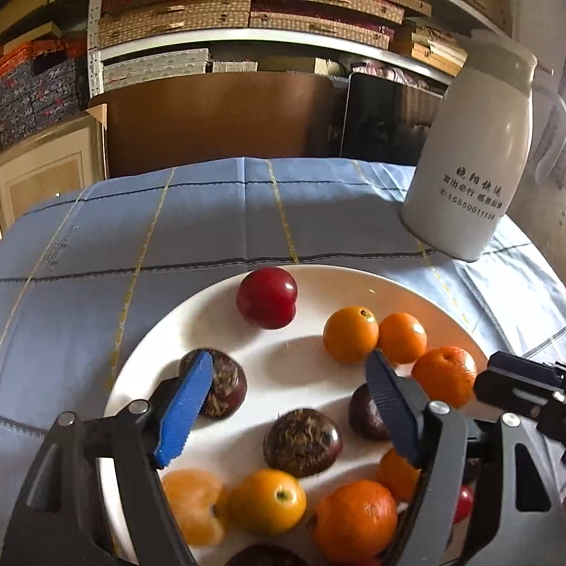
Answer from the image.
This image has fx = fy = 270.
The tall white jug sits, compared with the red plum, to the right in the photo.
Compared with the chestnut, the white plate seen at column 327, row 279 sits to the right in the photo.
toward the tall white jug, the camera-relative depth direction for the chestnut: farther
